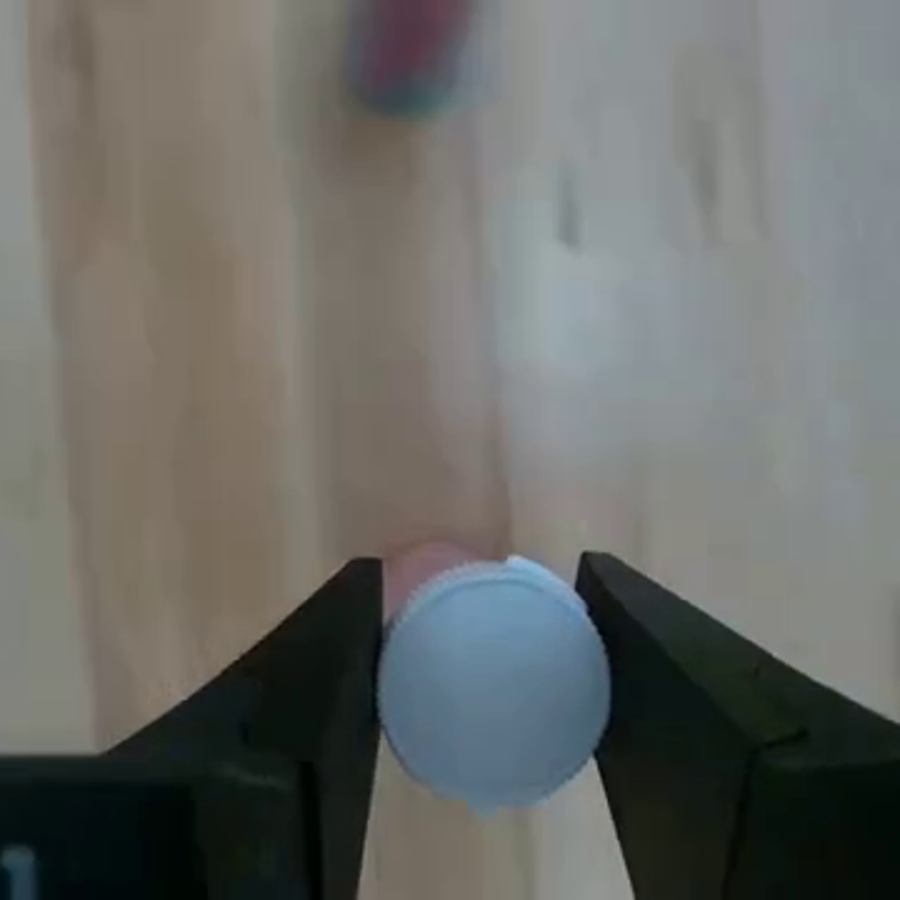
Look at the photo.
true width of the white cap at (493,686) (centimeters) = 2.5
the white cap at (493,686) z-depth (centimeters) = 8.6
